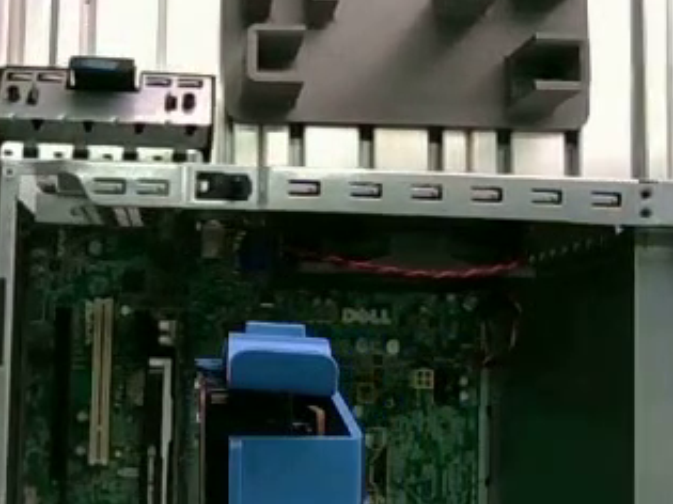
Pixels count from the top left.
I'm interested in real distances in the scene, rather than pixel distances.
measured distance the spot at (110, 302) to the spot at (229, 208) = 151 mm.
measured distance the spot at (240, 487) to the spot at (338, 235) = 206 mm.
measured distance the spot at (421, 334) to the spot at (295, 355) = 339 mm.
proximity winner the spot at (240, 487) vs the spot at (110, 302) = The spot at (240, 487).
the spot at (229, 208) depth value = 298 mm.
